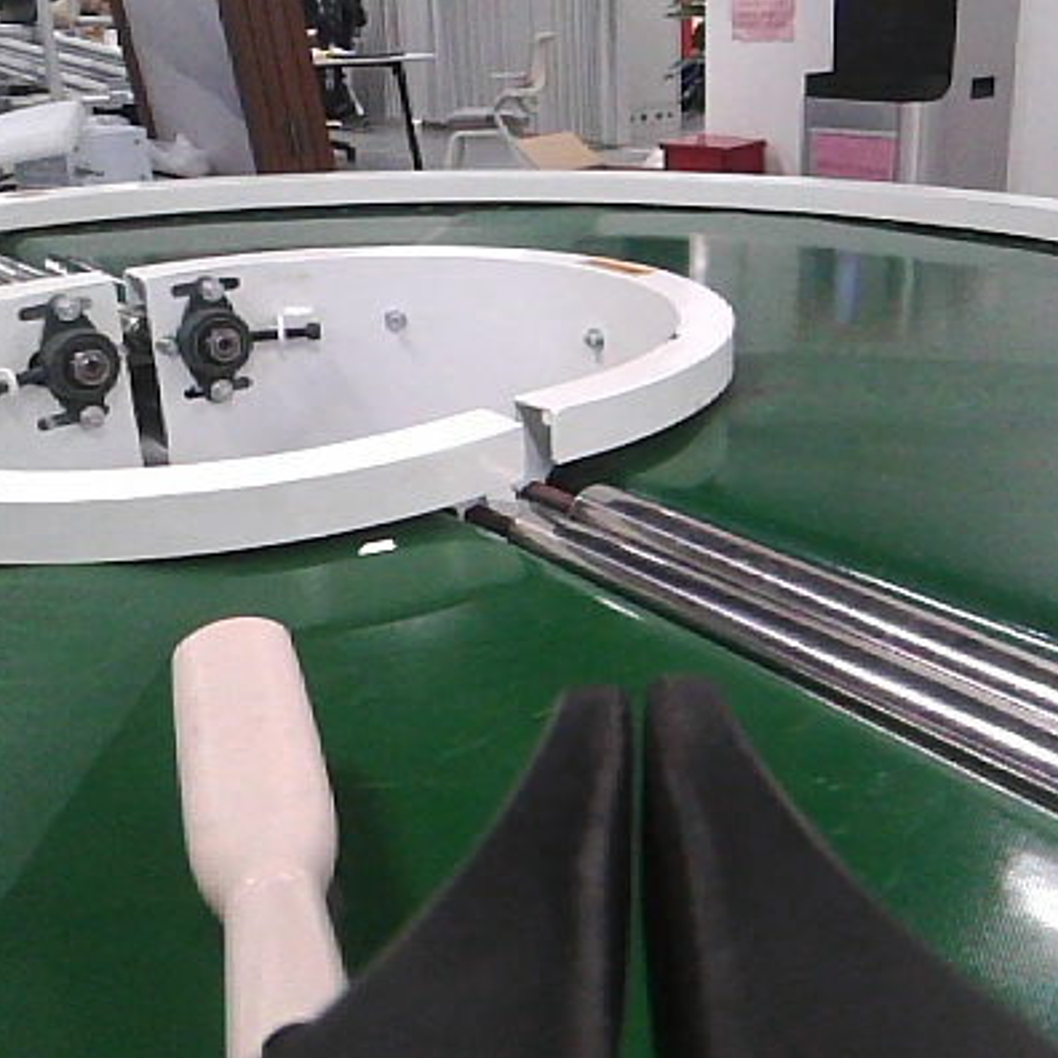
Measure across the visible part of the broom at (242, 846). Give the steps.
Actual span ≈ 4.1 cm
Endpoints: (189, 855), (337, 830)
Apparent span = √((337 − 189)² + (855 − 830)²) = 150 px
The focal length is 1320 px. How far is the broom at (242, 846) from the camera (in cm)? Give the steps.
Distance = focal length × actual span ÷ apparent span = 1320 × 4.1 ÷ 150 = 36.1 cm
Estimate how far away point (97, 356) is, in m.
1.04
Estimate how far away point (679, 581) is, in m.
0.60
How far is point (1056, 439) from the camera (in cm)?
77.8
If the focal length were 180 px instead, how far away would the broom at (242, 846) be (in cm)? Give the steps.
Distance = focal length × actual span ÷ apparent span = 180 × 4.1 ÷ 150 = 4.9 cm
